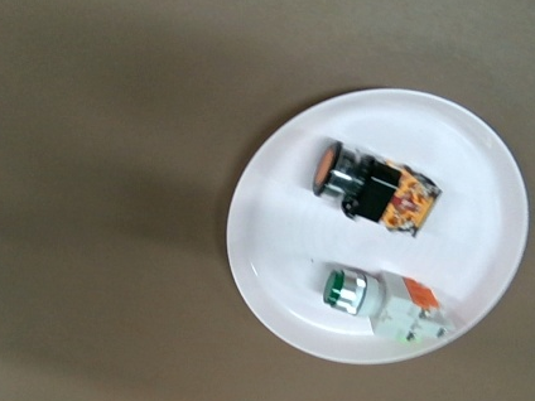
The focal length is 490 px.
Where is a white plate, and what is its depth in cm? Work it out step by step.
Pixel: (288, 232)
Opposite edges: (227, 226), (526, 226)
Size in pixels = 526 − 227 = 299 px
Real size ≈ 18.6 cm
Distance = focal length × real size ÷ size in pixels = 490 × 18.6 ÷ 299 = 30.5 cm
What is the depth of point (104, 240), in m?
0.34
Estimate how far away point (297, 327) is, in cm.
34.4
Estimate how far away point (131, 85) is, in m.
0.29
